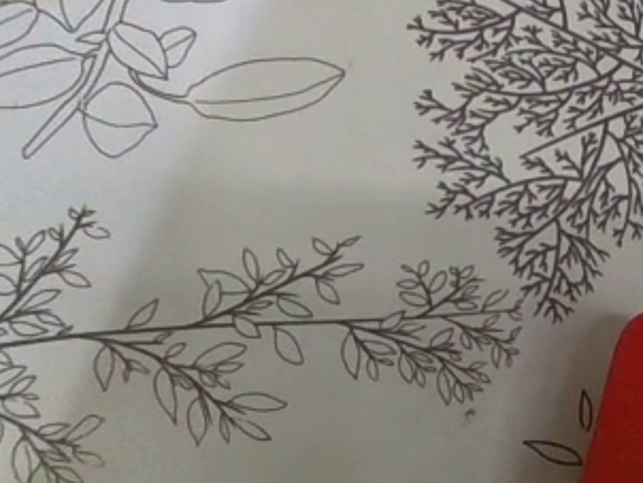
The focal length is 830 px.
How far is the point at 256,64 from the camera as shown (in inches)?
4.45

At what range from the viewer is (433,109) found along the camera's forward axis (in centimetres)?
11.2

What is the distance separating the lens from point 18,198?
4.29 inches

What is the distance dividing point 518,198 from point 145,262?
49 millimetres

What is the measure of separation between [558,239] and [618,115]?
0.067 feet

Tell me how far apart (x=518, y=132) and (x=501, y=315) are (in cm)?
2.5

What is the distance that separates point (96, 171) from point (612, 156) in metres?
0.068

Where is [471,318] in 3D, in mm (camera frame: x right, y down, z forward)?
(20, 10, 106)

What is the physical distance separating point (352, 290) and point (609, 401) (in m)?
0.036

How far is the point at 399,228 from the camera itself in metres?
0.109

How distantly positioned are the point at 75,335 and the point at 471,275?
49 mm

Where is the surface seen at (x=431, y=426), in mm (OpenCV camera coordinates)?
(14, 23, 104)

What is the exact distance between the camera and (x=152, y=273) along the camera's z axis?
0.107 m

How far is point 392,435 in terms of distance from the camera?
103 mm

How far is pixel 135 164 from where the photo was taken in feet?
0.361

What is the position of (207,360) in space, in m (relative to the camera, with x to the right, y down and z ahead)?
(-0.014, 0.015, 0.105)

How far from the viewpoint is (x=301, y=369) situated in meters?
0.105

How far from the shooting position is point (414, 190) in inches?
4.32
